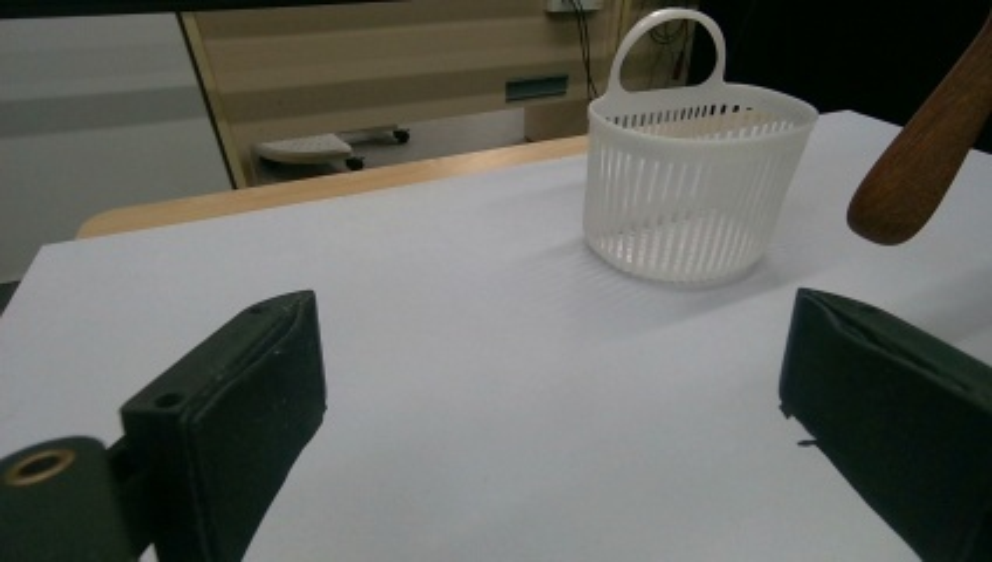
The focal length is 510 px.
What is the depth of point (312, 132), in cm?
137.0
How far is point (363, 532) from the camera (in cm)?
18.6
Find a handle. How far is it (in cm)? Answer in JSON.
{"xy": [614, 85], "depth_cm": 31.4}
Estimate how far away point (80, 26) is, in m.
1.04
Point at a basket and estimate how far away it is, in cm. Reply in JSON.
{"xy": [698, 146], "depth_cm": 25.8}
